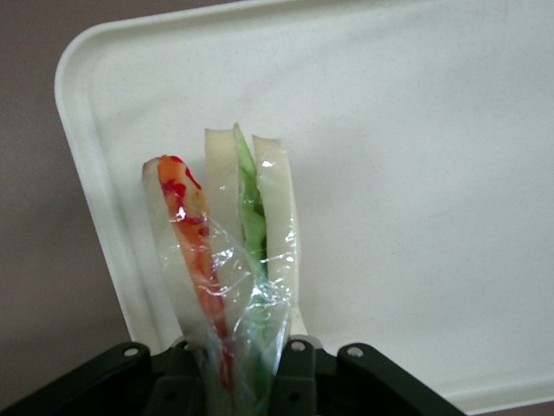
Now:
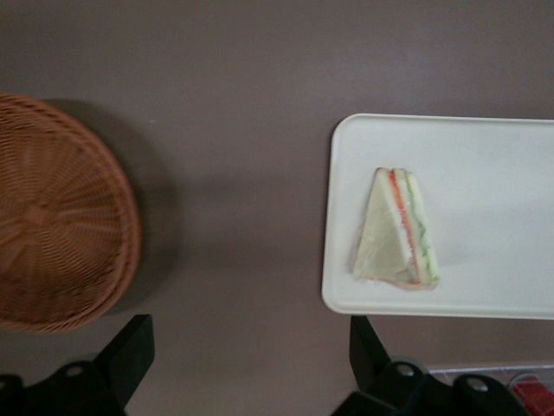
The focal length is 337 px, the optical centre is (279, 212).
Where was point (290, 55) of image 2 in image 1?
out of view
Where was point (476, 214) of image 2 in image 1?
[443, 211]
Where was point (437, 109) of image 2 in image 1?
out of view
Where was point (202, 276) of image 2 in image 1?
out of view
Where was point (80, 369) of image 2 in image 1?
on the gripper
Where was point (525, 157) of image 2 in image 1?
[524, 64]
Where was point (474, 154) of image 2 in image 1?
[410, 80]
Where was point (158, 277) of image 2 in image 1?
out of view
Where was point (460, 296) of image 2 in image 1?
[447, 375]
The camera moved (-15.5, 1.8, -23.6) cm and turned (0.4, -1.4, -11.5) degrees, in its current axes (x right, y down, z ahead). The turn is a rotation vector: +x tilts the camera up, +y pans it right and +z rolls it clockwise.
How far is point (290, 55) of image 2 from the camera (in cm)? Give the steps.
Same point in image 1: out of view, so can't triangulate
Depth by eye ≈ 39.0 cm
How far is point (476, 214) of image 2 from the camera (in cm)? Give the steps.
Same point in image 1: (443, 211)
Lens distortion: small
With the camera's turn undone = (443, 211) rotated by (-0.4, 1.4, 11.5) degrees = (450, 247)
Disparity in y = 247 - 214 = 33 px
Pixels from centre = 247 - 212 = 35 px
Depth = (focal length × move down - pixels from centre × move ahead) / disparity = (337 × 1.8 - 35 × (-23.6)) / 33 = (606.6 - (-826)) / 33 = 1432.6 / 33 = 43.4 cm
